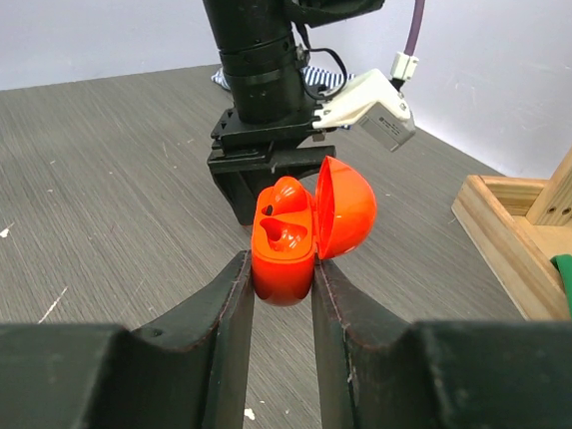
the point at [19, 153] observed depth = 0.457 m.
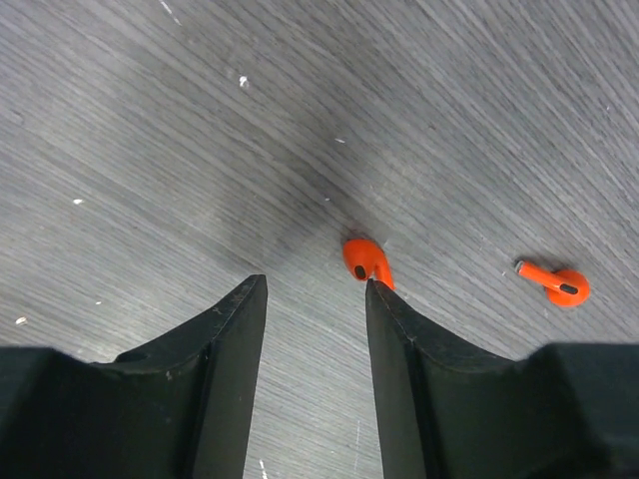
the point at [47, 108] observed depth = 0.122 m.
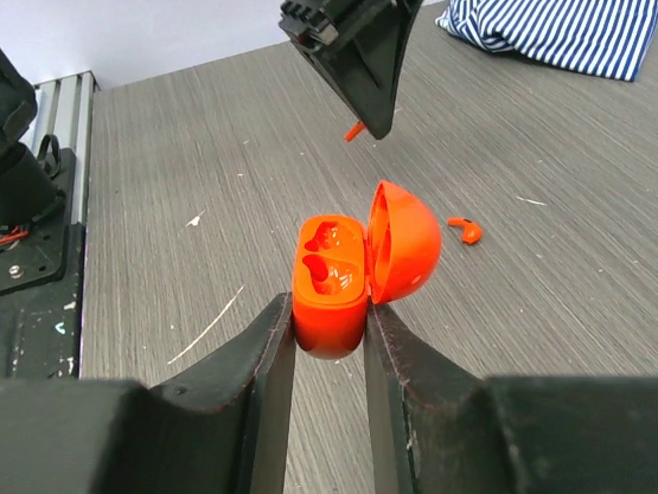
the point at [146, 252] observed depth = 0.402 m.
